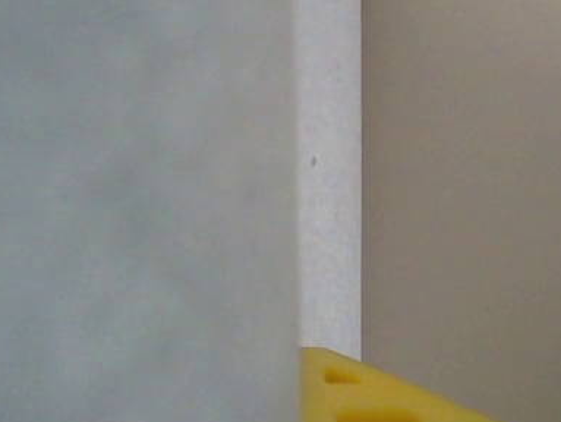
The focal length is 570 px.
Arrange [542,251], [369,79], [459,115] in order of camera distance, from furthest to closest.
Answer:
[369,79] → [459,115] → [542,251]

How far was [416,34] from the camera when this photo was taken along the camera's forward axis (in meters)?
0.138

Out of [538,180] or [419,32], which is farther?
[419,32]

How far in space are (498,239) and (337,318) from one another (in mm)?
44

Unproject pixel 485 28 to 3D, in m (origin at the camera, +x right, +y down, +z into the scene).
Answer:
(0.045, -0.040, 0.121)

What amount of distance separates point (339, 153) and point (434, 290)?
0.040m

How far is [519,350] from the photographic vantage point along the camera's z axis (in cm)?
10.3

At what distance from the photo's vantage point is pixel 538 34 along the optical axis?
0.110m

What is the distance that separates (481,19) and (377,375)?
83mm

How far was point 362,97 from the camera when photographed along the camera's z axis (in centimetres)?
15.0

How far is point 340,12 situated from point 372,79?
0.020 meters

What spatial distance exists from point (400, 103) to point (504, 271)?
0.051 meters

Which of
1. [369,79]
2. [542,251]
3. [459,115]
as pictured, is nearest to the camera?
[542,251]

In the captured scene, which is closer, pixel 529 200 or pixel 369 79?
pixel 529 200

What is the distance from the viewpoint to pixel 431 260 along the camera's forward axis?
12.4 cm

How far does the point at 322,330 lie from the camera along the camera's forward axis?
136 mm

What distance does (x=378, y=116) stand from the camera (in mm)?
145

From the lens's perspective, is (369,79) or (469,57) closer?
(469,57)

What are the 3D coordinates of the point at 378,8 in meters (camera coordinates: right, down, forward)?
(0.027, -0.055, 0.150)

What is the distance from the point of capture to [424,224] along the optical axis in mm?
127

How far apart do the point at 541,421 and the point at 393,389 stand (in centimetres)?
3.7

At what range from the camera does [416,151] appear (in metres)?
0.132

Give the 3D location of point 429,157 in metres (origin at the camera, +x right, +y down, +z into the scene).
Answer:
(0.034, -0.012, 0.129)
